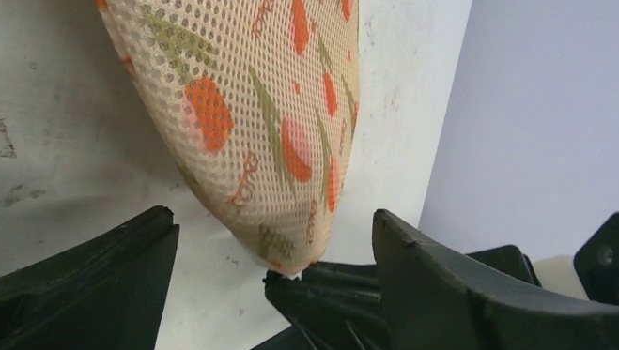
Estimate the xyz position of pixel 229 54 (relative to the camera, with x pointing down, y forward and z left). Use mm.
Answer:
(-34, 112, 22)

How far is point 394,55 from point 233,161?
33.6 cm

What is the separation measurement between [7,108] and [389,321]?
0.140 m

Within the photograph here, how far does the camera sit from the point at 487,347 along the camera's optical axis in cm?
6.4

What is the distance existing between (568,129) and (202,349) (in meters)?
0.616

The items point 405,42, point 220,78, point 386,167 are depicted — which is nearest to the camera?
point 220,78

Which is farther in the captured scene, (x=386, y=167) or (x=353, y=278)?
(x=386, y=167)

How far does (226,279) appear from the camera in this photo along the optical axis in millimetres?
258

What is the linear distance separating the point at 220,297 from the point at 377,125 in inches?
9.53

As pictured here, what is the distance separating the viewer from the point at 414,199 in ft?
2.030

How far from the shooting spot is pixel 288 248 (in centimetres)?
16.2

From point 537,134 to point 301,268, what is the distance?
0.598 m

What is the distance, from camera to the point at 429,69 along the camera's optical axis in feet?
1.740

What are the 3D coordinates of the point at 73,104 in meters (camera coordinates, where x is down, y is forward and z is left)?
(-0.026, 0.146, 0.088)

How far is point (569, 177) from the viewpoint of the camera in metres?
0.628

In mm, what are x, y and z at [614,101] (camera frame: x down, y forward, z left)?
(-105, 603, -437)

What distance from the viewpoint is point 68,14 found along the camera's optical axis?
0.449ft

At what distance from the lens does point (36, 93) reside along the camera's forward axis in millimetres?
134

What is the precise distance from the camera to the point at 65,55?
13.9 cm

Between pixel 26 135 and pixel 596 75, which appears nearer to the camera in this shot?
pixel 26 135

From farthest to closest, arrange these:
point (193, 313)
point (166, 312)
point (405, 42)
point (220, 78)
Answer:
point (405, 42) → point (193, 313) → point (166, 312) → point (220, 78)

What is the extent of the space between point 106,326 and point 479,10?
29.36 inches

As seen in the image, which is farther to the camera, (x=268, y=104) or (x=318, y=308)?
(x=318, y=308)
